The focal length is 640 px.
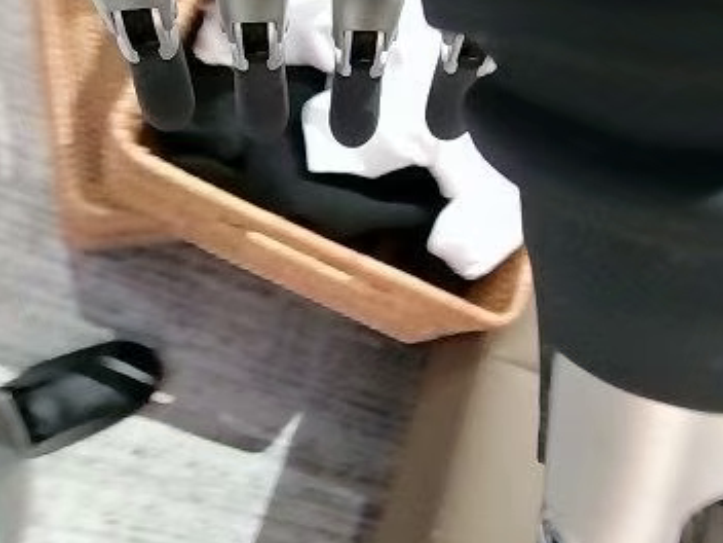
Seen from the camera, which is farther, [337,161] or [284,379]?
[284,379]

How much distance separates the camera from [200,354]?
1.826 feet

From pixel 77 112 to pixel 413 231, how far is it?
11.79 inches

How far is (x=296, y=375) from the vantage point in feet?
1.937

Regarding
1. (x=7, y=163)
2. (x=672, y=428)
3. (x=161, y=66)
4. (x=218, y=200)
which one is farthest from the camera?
(x=7, y=163)

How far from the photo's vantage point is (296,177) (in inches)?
15.14

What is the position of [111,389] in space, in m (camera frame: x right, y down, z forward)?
(-0.201, 0.095, 0.495)

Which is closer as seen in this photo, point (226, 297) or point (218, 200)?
point (218, 200)

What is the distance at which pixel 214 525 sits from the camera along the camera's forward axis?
1.774 ft

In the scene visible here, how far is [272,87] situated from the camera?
174 mm

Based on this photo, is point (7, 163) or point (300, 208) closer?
point (300, 208)

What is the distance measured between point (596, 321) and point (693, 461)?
0.017 meters

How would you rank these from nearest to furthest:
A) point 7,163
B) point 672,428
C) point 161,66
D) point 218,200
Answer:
1. point 672,428
2. point 161,66
3. point 218,200
4. point 7,163

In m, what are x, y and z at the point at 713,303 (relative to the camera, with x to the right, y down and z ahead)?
(0.029, 0.003, 0.057)

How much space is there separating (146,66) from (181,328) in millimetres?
426

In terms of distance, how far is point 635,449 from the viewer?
2.68 inches

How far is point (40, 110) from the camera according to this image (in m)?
0.529

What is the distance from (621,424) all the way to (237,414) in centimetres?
52.5

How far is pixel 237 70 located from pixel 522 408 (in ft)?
1.028

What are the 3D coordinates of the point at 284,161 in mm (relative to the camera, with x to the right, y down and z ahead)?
(-48, -67, 383)

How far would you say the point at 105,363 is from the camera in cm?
49.7

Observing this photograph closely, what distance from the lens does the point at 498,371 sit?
42.7 cm

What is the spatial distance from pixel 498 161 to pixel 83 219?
458 mm
